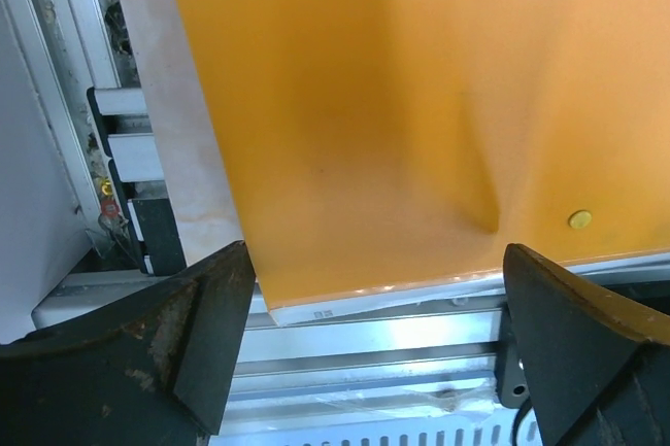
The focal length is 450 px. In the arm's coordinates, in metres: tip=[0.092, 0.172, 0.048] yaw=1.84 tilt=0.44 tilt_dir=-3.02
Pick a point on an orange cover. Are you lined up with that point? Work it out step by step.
Orange cover: pixel (459, 95)
Going straight down, the gripper lands at: (377, 256)
Offset right in the picture ≈ 0.022 m
Offset up in the picture ≈ 0.054 m
Picture right, in the arm's axes = (cos(yaw), sin(yaw)) = (cos(1.84), sin(1.84)) = (-0.266, 0.964)
Picture up, in the arm's axes = (-sin(yaw), cos(yaw)) = (-0.964, -0.266)
Move = offset right × picture right + offset up × picture up = 0.022 × (-0.266, 0.964) + 0.054 × (-0.964, -0.266) = (-0.058, 0.007) m
Target = tip + move = (0.092, 0.172) + (-0.058, 0.007) = (0.034, 0.179) m
Length of the move = √((-0.058)² + 0.007²) = 0.058 m
Lined up (within 0.02 m)? 0.058 ≥ 0.02, so no
